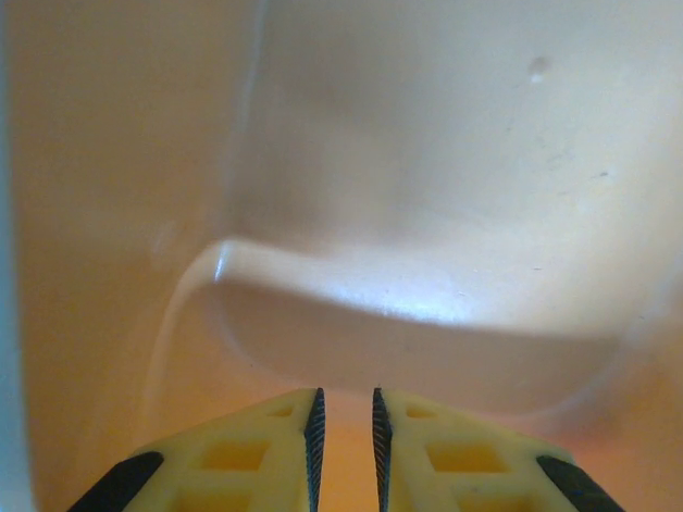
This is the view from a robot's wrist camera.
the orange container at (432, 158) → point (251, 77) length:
4.7 cm
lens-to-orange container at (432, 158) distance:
10.5 cm
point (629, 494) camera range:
12.1 cm
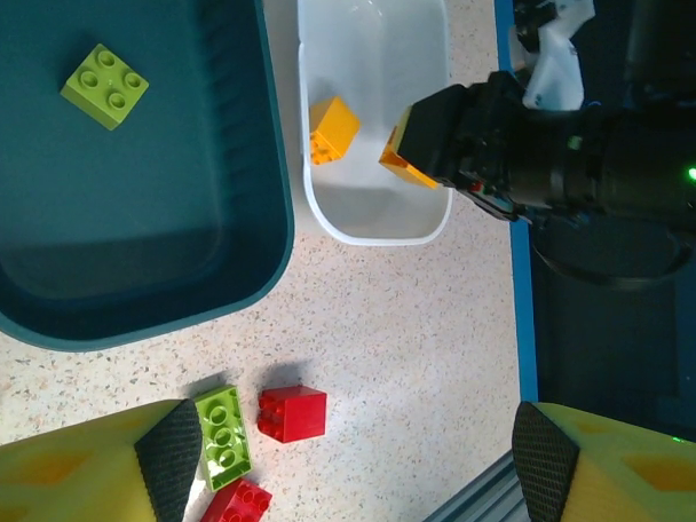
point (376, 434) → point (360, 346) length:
8.8 cm
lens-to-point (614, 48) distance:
53.8 cm
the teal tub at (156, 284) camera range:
28.1 cm
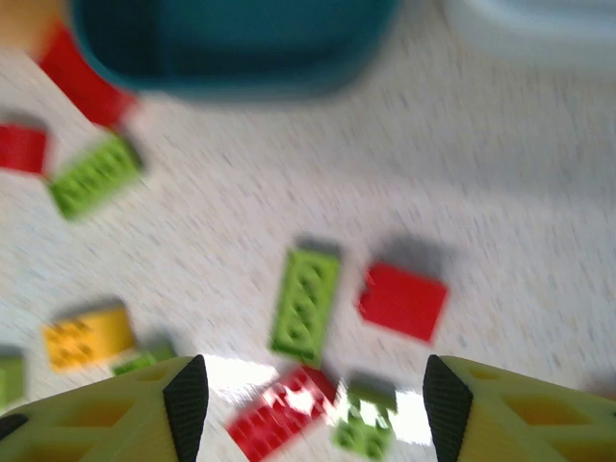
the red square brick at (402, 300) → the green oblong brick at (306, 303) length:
5.9 cm
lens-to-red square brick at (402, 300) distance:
19.2 cm
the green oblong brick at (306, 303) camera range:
22.4 cm
